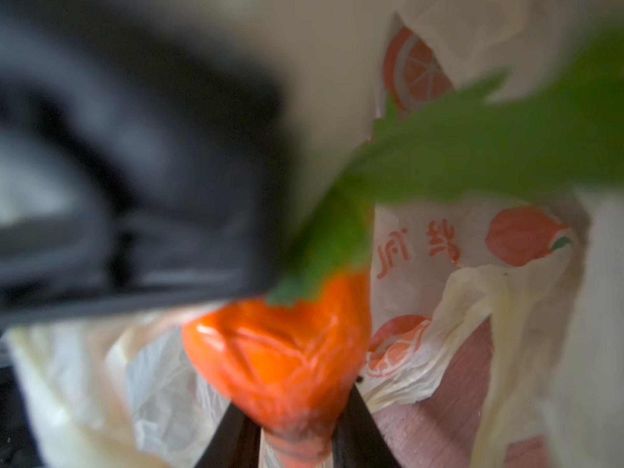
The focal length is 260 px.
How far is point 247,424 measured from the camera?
0.210 ft

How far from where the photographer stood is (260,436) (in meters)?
0.066

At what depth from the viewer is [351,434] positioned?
2.49 inches

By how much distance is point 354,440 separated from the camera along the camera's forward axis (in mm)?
62

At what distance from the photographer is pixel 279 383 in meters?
0.059

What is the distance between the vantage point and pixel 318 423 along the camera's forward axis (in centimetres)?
6.5

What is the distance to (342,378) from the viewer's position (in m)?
0.064
